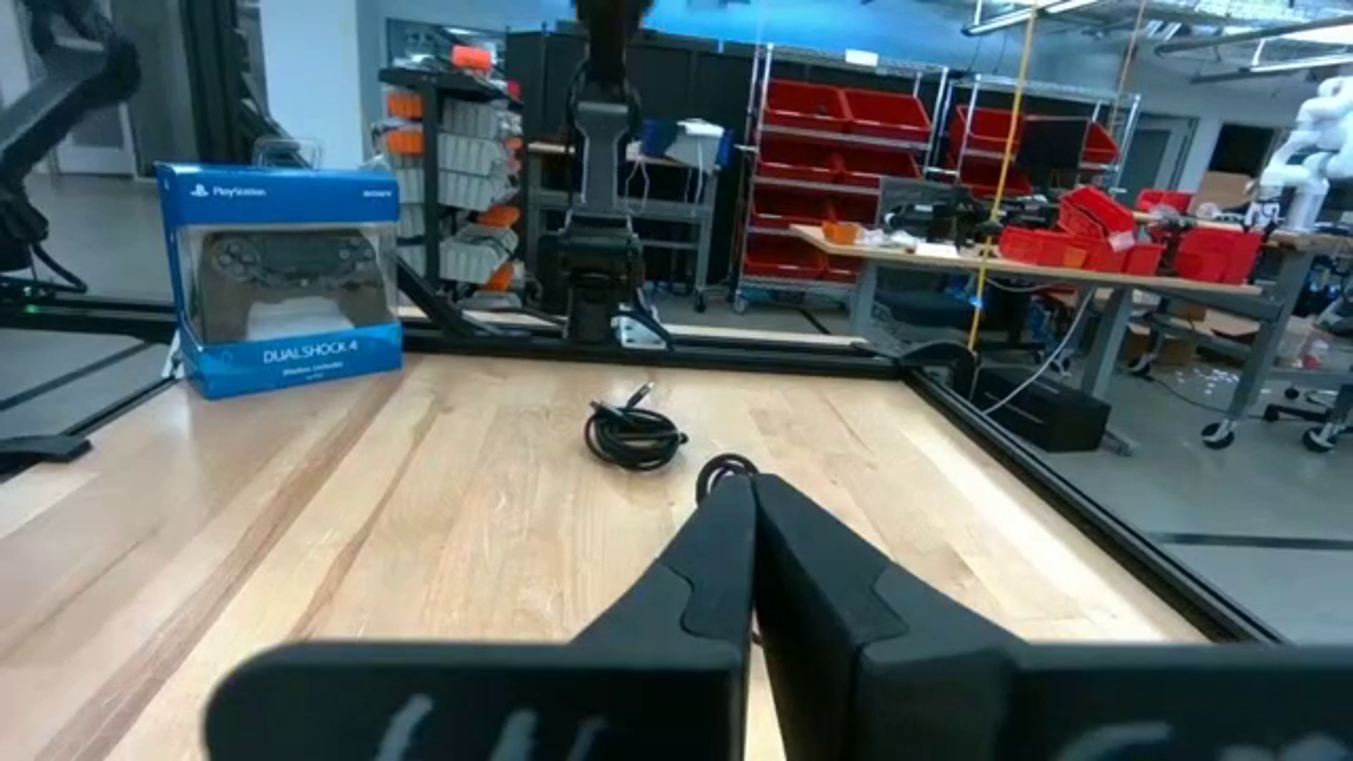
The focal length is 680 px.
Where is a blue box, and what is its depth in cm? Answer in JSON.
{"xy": [280, 233], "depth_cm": 55.8}
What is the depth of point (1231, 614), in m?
0.38
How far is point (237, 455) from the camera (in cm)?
47.7
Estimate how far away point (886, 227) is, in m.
2.72
